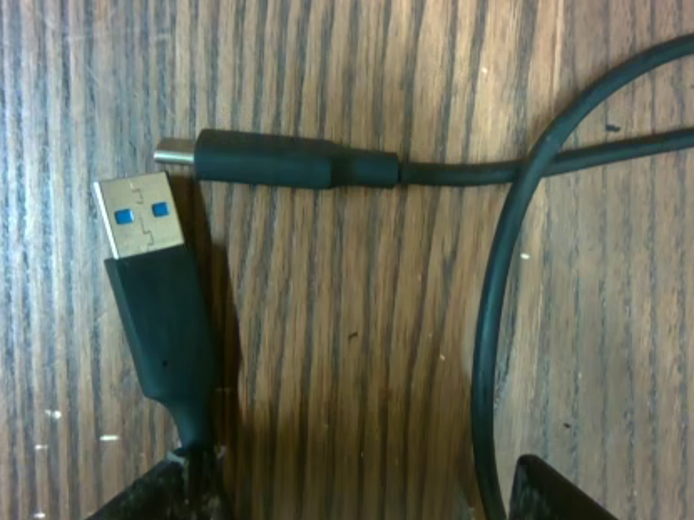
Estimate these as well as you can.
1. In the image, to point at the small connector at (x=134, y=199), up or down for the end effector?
Up
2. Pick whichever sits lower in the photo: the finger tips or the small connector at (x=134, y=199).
The finger tips
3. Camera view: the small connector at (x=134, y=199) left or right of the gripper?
Left
